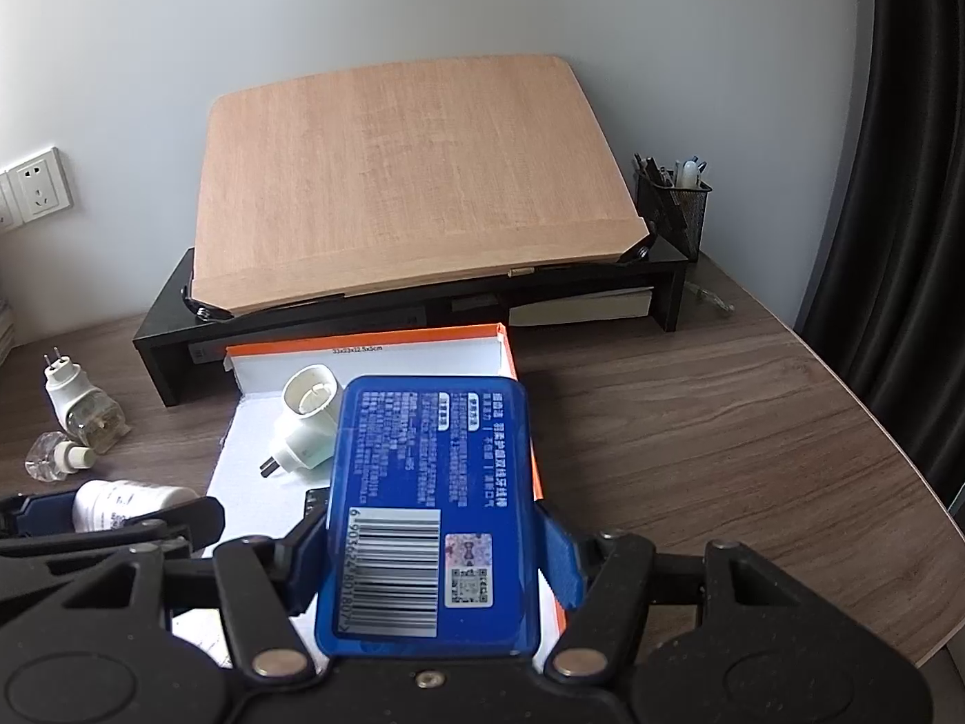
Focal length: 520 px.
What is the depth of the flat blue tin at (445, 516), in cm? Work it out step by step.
True span ≈ 5.3 cm
Edges: (327, 516), (539, 516)
Span in pixels = 539 - 327 = 212 px
Depth = focal length · true span / span in pixels = 520 · 5.3 / 212 = 13.0 cm
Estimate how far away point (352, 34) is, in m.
0.446
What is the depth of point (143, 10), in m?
0.382
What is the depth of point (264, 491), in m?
0.351
